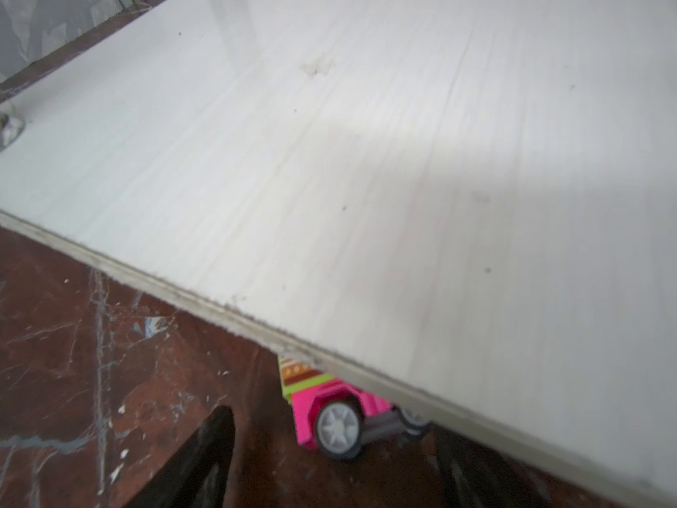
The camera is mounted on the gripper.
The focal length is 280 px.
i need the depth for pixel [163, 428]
approx. 0.108m
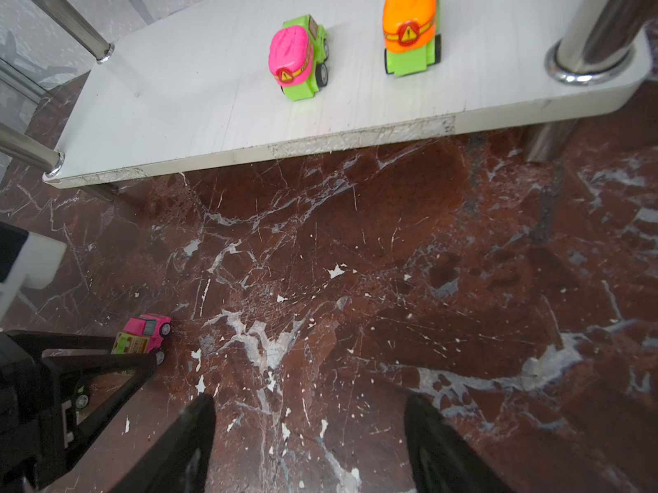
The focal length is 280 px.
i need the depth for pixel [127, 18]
approx. 0.468m
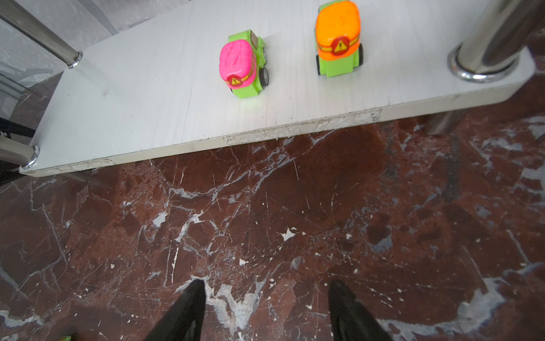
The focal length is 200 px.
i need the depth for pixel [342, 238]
approx. 0.176m
